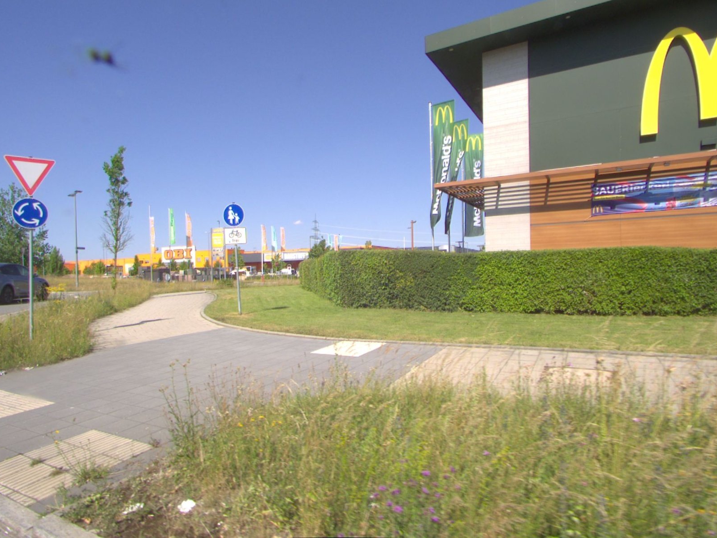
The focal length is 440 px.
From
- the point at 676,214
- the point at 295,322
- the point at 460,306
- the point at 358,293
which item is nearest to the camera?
the point at 295,322

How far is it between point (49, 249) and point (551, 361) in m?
59.4

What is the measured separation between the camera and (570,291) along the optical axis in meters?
10.0

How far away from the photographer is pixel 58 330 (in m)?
8.38

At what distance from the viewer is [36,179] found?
28.1 feet

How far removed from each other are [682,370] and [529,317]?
4.72m

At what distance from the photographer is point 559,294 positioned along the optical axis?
10069mm

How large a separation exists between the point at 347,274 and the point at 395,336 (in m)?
5.17

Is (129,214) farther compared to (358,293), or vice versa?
(129,214)

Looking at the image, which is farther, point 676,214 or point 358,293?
point 676,214

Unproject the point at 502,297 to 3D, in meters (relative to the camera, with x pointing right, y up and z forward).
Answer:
(3.44, -0.65, 10.74)

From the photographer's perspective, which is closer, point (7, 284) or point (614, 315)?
point (614, 315)

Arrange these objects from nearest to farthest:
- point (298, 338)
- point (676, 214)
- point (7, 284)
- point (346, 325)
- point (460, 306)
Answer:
1. point (298, 338)
2. point (346, 325)
3. point (460, 306)
4. point (676, 214)
5. point (7, 284)

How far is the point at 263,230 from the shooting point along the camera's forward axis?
3051 inches

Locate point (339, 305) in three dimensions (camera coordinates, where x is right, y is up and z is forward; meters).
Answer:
(-0.60, -1.10, 13.76)

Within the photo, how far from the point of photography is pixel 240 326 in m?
9.91

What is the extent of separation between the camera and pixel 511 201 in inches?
641

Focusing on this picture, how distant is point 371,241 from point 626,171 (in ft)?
151

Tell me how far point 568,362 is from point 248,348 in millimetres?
5043

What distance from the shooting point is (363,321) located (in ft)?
33.4

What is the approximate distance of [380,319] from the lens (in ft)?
34.2

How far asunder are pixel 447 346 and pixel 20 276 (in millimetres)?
18717

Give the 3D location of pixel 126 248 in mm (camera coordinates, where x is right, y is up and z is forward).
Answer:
(-10295, 874, 19132)
